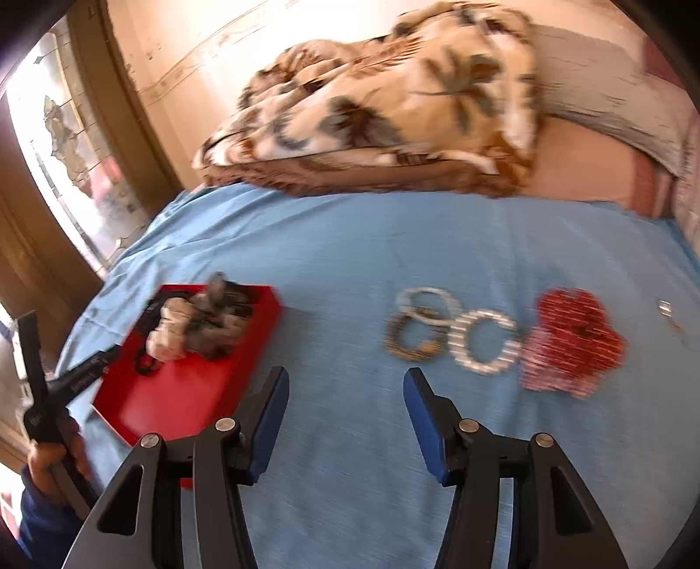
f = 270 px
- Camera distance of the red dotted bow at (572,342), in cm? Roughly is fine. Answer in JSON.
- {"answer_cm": 15}
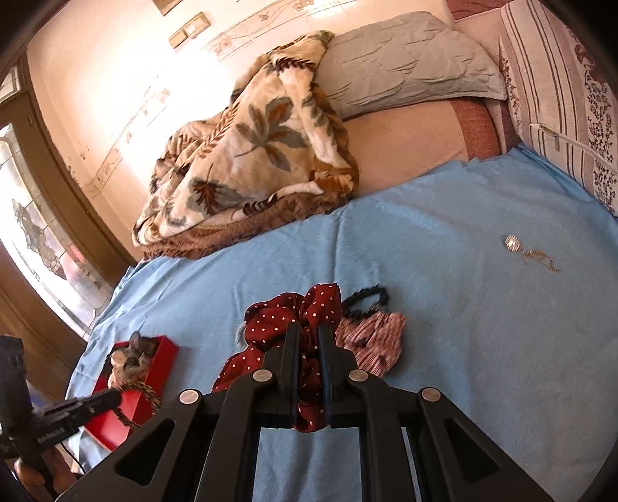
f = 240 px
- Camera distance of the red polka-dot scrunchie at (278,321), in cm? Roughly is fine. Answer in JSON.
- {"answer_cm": 13}
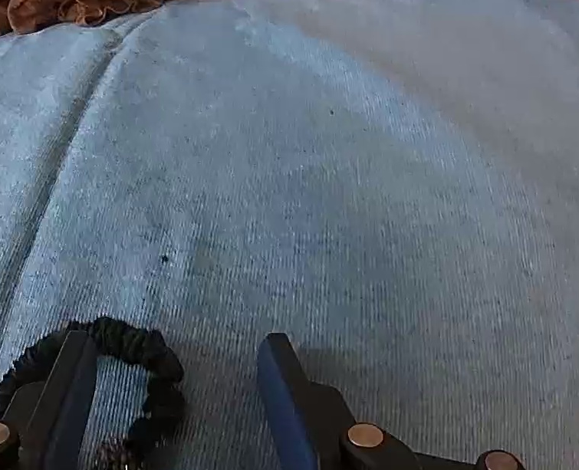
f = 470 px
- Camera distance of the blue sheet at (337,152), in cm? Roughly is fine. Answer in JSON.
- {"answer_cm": 18}
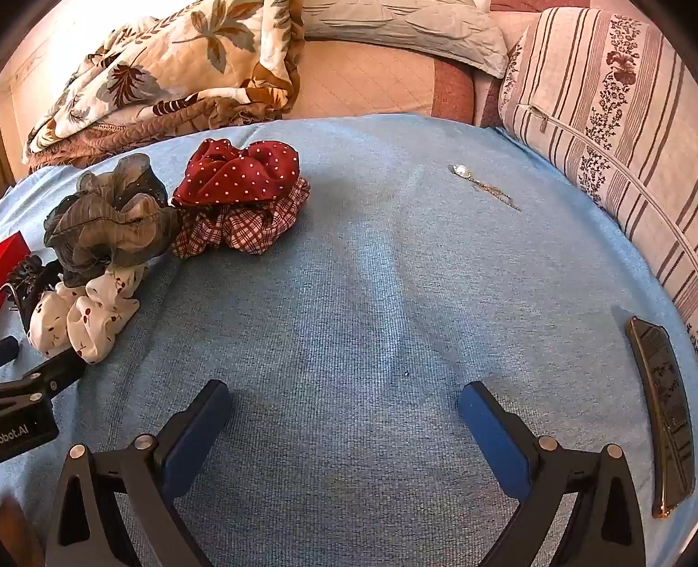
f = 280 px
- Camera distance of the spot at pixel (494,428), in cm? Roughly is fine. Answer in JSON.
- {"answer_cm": 7}
